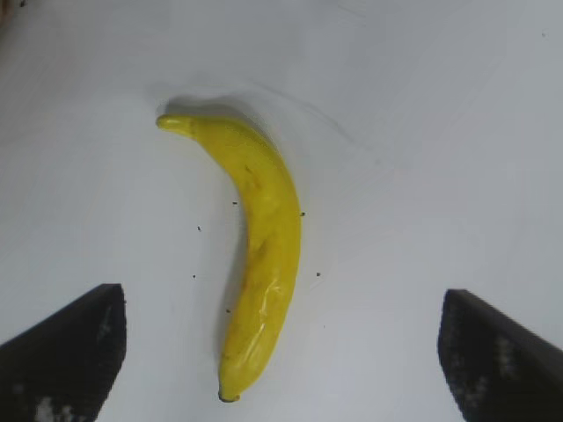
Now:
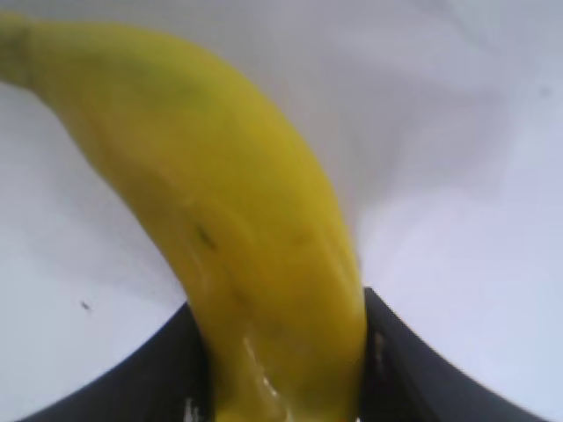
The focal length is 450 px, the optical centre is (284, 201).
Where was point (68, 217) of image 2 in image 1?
[200, 184]
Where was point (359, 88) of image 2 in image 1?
[316, 147]
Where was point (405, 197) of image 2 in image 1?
[333, 193]
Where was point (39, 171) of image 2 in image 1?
[194, 164]
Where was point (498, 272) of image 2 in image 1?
[373, 233]
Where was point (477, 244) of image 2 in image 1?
[363, 218]
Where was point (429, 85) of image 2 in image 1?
[342, 149]
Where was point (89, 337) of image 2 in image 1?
[194, 242]
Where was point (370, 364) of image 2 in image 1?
on the gripper
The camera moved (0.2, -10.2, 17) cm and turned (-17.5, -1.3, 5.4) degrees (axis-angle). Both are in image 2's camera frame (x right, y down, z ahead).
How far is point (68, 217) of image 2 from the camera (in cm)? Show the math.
In image 1: (200, 184)
Lens distortion: small
Without the rotation = (200, 184) rotated by (17.5, 1.3, -5.4) degrees = (198, 49)
Parallax in y = 49 - 217 = -168 px
Pixels from centre = 49 - 201 = -152 px
Depth = (focal length · move down - pixels from centre · move ahead) / parallax = (450 · (-10.2) - (-152) · 17) / (-168) = (-4590 - (-2584)) / (-168) = -2006 / (-168) = 11.9 cm
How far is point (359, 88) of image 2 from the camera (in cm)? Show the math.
In image 1: (316, 147)
Lens distortion: small
Without the rotation = (316, 147) rotated by (17.5, 1.3, -5.4) degrees = (317, -6)
Parallax in y = -6 - 88 = -94 px
Pixels from centre = -6 - 201 = -207 px
Depth = (focal length · move down - pixels from centre · move ahead) / parallax = (450 · (-10.2) - (-207) · 17) / (-94) = (-4590 - (-3519)) / (-94) = -1071 / (-94) = 11.4 cm
